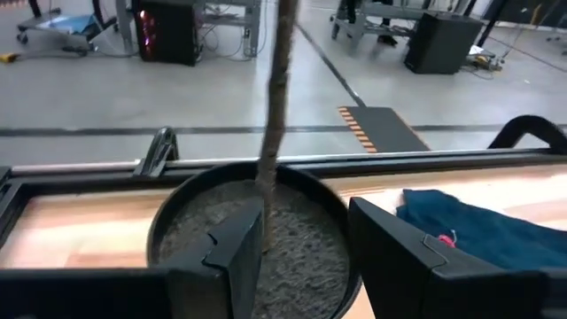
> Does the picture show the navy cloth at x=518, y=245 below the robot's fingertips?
Yes
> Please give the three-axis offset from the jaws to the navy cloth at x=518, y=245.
Right 242 millimetres / down 134 millimetres / forward 162 millimetres
